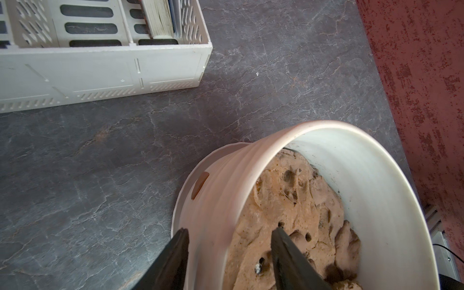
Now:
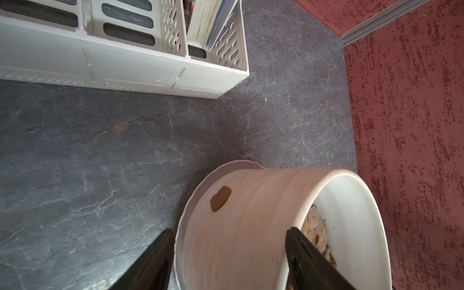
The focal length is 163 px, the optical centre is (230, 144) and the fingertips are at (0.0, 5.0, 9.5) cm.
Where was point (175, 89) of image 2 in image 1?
[147, 86]
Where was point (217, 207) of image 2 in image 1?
[194, 194]
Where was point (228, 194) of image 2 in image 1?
[205, 179]
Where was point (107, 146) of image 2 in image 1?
[93, 155]
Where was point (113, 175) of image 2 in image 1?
[103, 181]
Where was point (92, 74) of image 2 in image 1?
[58, 90]
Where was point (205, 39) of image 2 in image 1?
[170, 27]
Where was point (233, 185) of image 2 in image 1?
[212, 169]
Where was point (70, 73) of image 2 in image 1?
[38, 94]
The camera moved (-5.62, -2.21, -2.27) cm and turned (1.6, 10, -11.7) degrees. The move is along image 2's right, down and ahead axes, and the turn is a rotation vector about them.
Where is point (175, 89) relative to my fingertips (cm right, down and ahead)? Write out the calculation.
Same point in image 1: (147, 86)
Lens distortion: small
Without the rotation = (147, 86) rotated by (-1.6, -10, 11.7) degrees = (124, 65)
Shift in x = 124 − 175 = -51 px
Pixels from centre = 124 − 230 = -106 px
Depth = (focal length × move right − pixels from centre × move ahead) ÷ shift = (163 × (-5.62) − (-106) × (-2.27)) ÷ (-51) = (-916.06 − 240.62) ÷ (-51) = -1156.68 ÷ (-51) = 22.7 cm
Right of the camera ≈ -7.6 cm
Down from the camera ≈ -7.1 cm
From the fingertips = (right, down, depth) − fingertips = (-7.6, -7.1, 22.7) − (0.0, 5.0, 9.5) = (-7.6, -12.1, 13.2) cm
Is that point where the fingertips would close? no
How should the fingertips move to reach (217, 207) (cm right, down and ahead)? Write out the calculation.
Same point in image 1: (194, 194)
Lens distortion: small
Without the rotation = (194, 194) rotated by (-1.6, -10, 11.7) degrees = (152, 190)
Shift in x = 152 − 217 = -65 px
Pixels from centre = 152 − 230 = -78 px
Depth = (focal length × move right − pixels from centre × move ahead) ÷ shift = (163 × (-5.62) − (-78) × (-2.27)) ÷ (-65) = (-916.06 − 177.06) ÷ (-65) = -1093.12 ÷ (-65) = 16.8 cm
Right of the camera ≈ -1.3 cm
Down from the camera ≈ 6.1 cm
From the fingertips = (right, down, depth) − fingertips = (-1.3, 6.1, 16.8) − (0.0, 5.0, 9.5) = (-1.3, 1.1, 7.3) cm
Is that point where the fingertips would close? no
